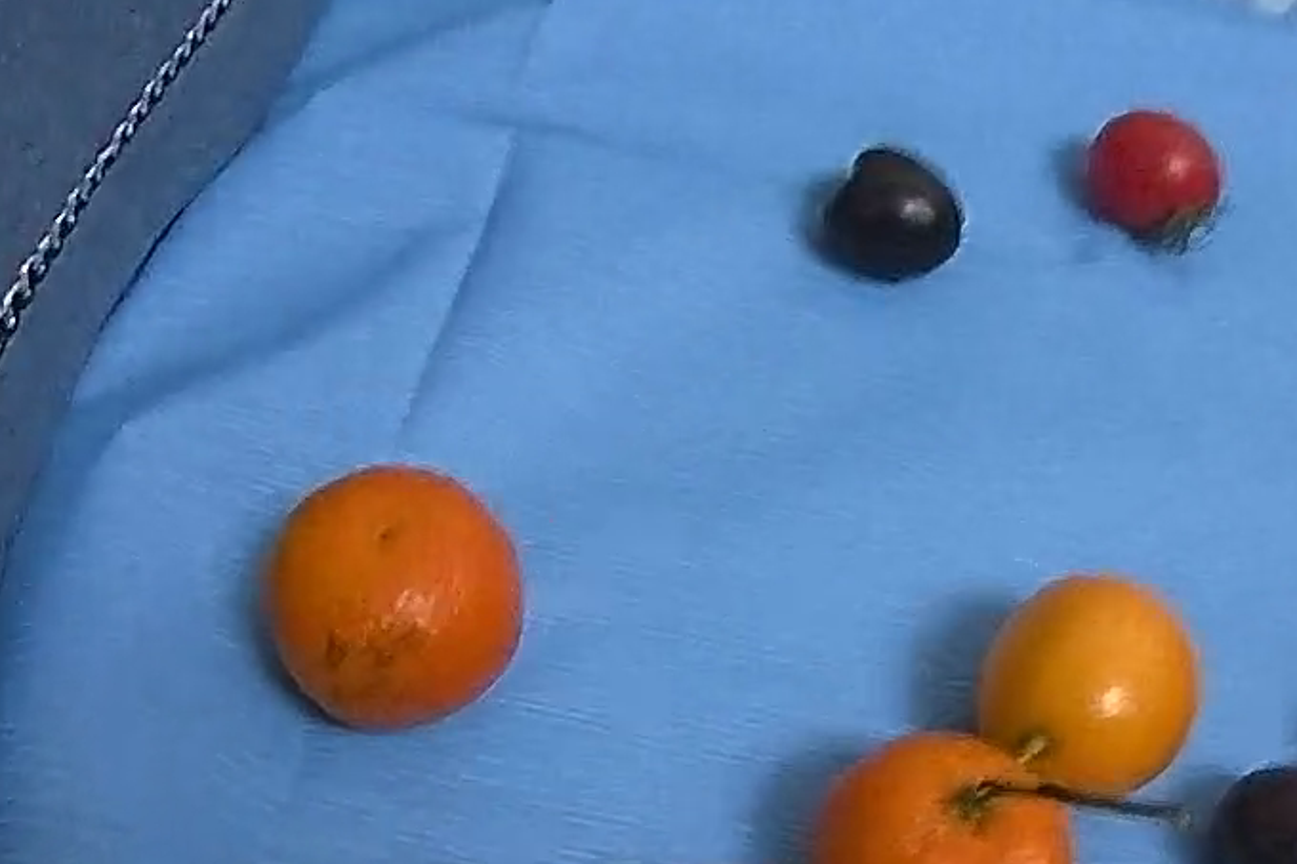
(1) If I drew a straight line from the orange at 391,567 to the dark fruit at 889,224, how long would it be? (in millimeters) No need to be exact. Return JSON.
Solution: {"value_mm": 138}
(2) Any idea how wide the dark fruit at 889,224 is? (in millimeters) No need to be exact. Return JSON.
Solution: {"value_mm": 27}
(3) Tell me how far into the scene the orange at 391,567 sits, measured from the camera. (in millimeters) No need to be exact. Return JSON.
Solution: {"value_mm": 195}
